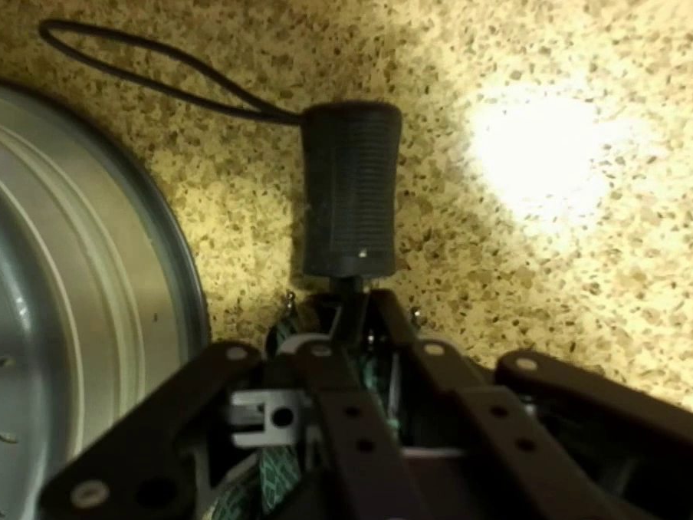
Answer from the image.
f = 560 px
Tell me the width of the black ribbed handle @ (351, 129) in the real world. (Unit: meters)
0.027
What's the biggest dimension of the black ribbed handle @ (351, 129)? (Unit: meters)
0.052
